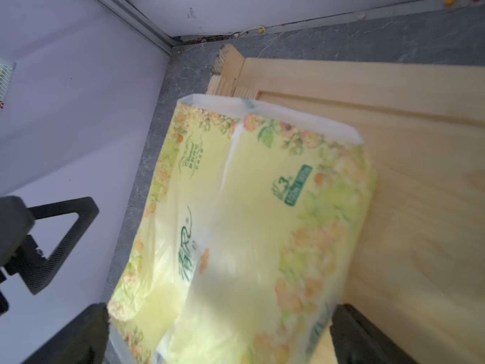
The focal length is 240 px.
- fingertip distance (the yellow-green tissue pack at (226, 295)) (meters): 0.013
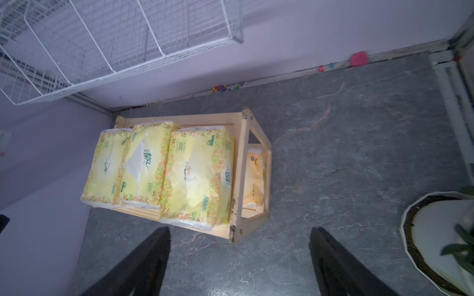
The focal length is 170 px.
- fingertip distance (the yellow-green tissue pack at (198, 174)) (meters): 0.137
